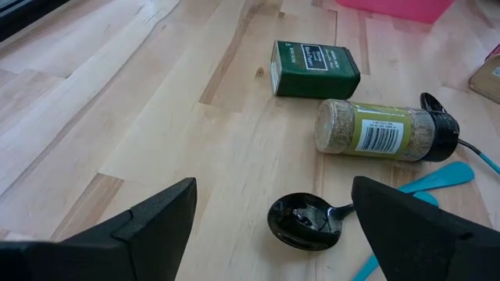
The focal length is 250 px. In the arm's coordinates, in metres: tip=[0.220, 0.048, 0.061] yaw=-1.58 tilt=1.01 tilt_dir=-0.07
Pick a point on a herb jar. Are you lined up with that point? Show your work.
Herb jar: pixel (362, 129)
Spot straight below the gripper: (256, 241)
Gap right in the picture ≈ 0.077 m
Gap up in the picture ≈ 0.073 m
Picture right, in the arm's axes = (cos(yaw), sin(yaw)) = (cos(-1.58), sin(-1.58)) = (-0.009, -1.000)
Picture up, in the arm's axes = (-sin(yaw), cos(yaw)) = (1.000, -0.009)
Move = gap right * picture right + gap up * picture up = 0.077 * (-0.009, -1.000) + 0.073 * (1.000, -0.009) = (0.072, -0.078) m
Goal = tip + move = (0.220, 0.048) + (0.072, -0.078) = (0.292, -0.030) m
Distance to move = sqrt(0.072^2 + (-0.078)^2) = 0.106 m
Lined up (within 0.02 m)? 0.106 >= 0.02, so no
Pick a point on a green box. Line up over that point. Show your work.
Green box: pixel (315, 72)
Spot straight below the gripper: (256, 241)
Gap right in the picture ≈ 0.054 m
Gap up in the picture ≈ 0.147 m
Picture right, in the arm's axes = (cos(yaw), sin(yaw)) = (cos(-1.58), sin(-1.58)) = (-0.009, -1.000)
Picture up, in the arm's axes = (-sin(yaw), cos(yaw)) = (1.000, -0.009)
Move = gap right * picture right + gap up * picture up = 0.054 * (-0.009, -1.000) + 0.147 * (1.000, -0.009) = (0.147, -0.055) m
Goal = tip + move = (0.220, 0.048) + (0.147, -0.055) = (0.367, -0.007) m
Distance to move = sqrt(0.147^2 + (-0.055)^2) = 0.157 m
Lined up before moving (within 0.02 m)? 0.157 >= 0.02, so no
